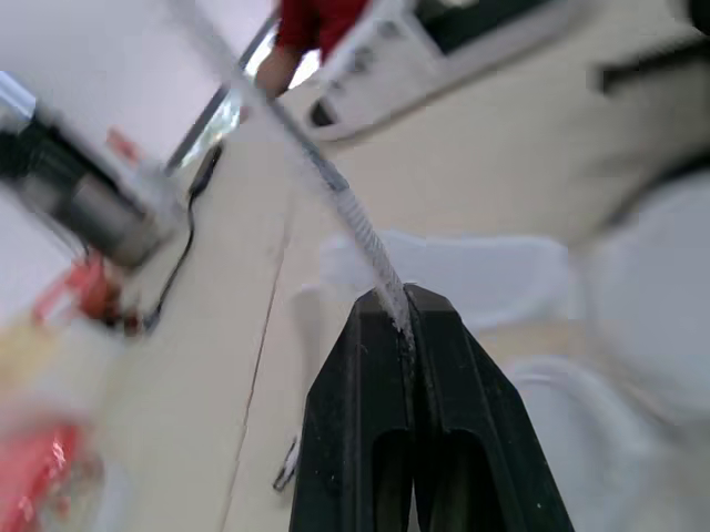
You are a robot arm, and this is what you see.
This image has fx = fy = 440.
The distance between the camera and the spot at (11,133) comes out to 43.4cm.
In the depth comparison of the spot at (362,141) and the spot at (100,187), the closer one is the spot at (362,141).
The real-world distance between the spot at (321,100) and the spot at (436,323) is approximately 36.7cm.
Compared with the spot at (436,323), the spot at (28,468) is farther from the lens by 28.4cm.
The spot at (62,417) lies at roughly 35.9cm from the camera.
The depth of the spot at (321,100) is 40.0cm.
